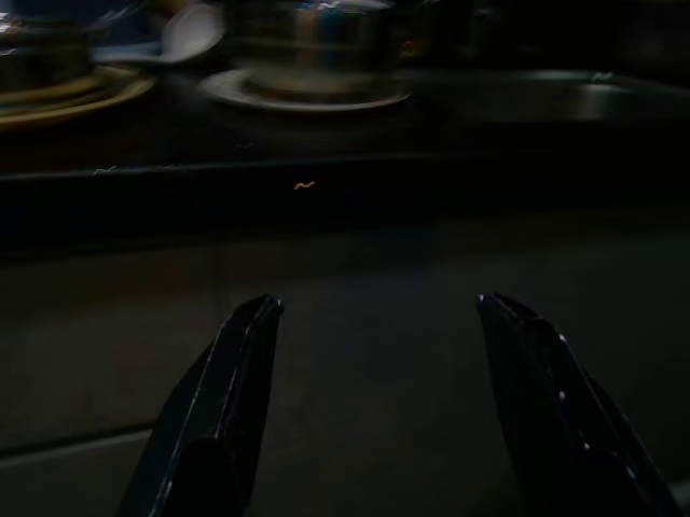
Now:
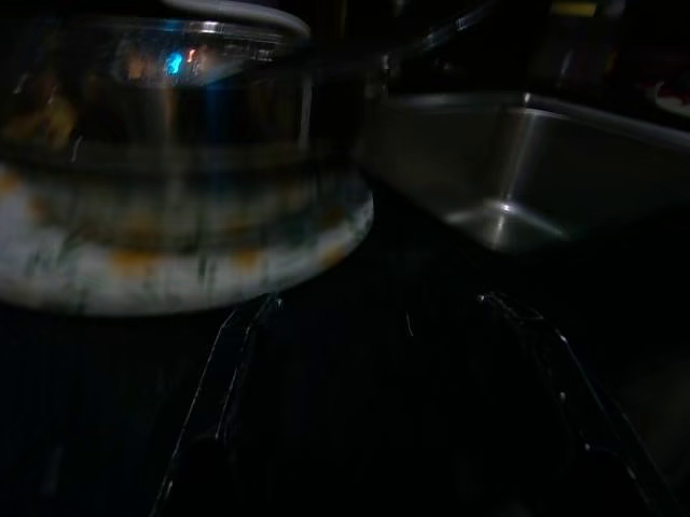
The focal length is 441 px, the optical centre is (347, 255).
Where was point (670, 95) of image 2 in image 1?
out of view
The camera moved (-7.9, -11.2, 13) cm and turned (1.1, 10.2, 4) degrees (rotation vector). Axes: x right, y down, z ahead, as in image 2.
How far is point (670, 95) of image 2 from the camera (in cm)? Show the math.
In image 1: out of view, so can't triangulate
Depth: about 71.0 cm
